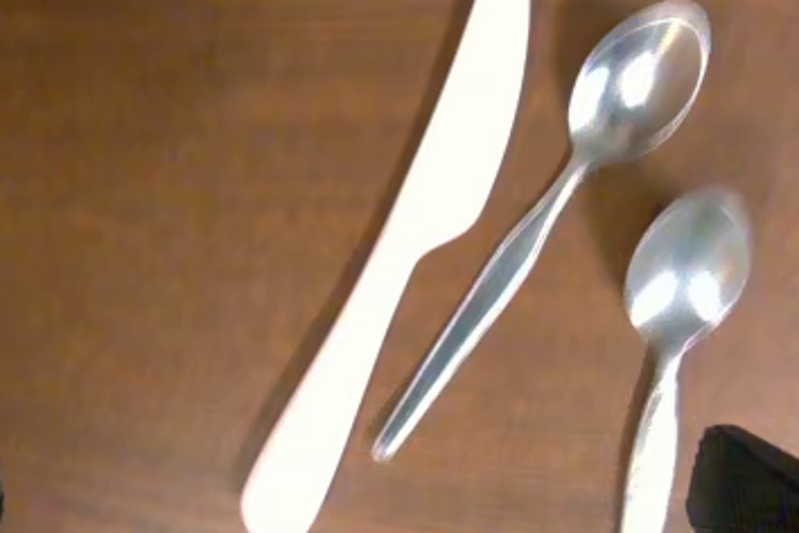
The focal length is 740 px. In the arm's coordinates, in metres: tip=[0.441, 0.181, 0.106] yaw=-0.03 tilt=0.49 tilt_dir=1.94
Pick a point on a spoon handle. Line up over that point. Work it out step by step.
Spoon handle: pixel (506, 272)
Going straight down, the gripper lands at: (429, 326)
Error right in the image ≈ 0.022 m
Error up in the image ≈ 0.016 m
Image right, in the arm's axes = (cos(yaw), sin(yaw)) = (cos(-0.03), sin(-0.03)) = (1.000, -0.030)
Image up, in the arm's axes = (-sin(yaw), cos(yaw)) = (0.030, 1.000)
Move = error right × image right + error up × image up = 0.022 × (1.000, -0.030) + 0.016 × (0.030, 1.000) = (0.022, 0.015) m
New position = tip + move = (0.441, 0.181) + (0.022, 0.015) = (0.463, 0.196) m
Distance to move = √(0.022² + 0.015²) = 0.027 m
Lined up to begin with (within 0.02 m)? 0.027 ≥ 0.02, so no
